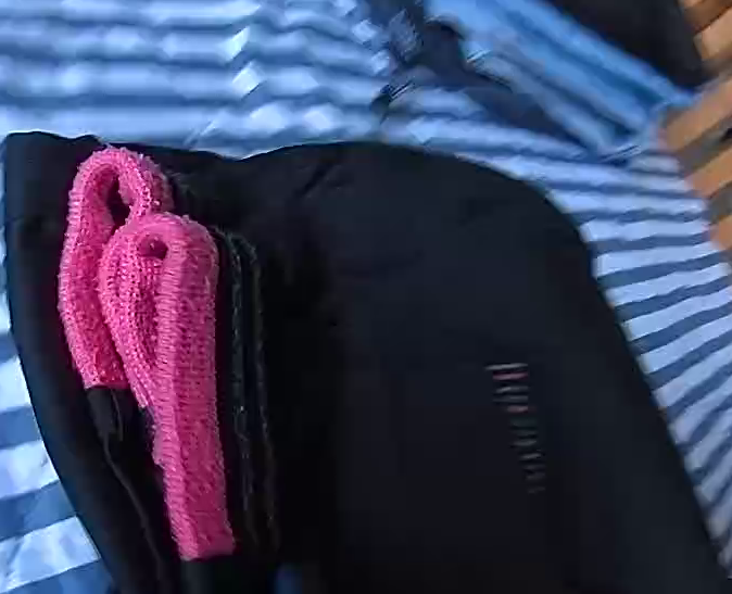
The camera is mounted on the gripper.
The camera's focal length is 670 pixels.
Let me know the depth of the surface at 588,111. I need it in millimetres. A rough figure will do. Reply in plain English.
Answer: About 411mm from the camera.
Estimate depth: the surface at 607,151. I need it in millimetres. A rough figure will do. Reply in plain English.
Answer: It's 456mm away.
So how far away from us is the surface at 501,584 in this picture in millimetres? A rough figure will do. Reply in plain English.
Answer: About 149mm from the camera.
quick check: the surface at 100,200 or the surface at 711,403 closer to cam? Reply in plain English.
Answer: The surface at 100,200, it seems.
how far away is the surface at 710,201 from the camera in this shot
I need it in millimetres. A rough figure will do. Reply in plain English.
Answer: It's 658mm away.
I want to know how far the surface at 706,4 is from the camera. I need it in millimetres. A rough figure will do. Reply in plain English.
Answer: 642mm from the camera.
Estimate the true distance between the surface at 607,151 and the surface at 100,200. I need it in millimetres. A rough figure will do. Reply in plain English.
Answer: Close to 413mm.
